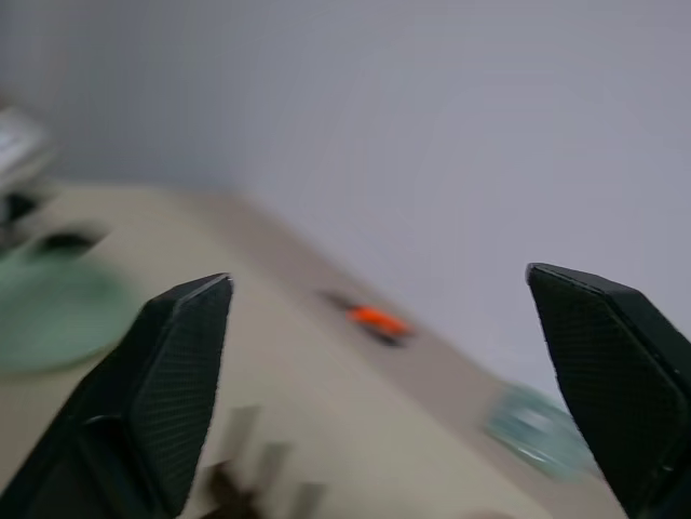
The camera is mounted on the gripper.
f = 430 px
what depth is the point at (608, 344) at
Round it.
Around 3 inches.
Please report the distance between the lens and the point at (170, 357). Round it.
3 inches.
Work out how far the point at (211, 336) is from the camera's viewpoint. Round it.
It's 3 inches away.
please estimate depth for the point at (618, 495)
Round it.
It's about 3 inches away.
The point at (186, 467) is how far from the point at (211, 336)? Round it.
1 inch
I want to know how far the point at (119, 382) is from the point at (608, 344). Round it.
It's about 3 inches.
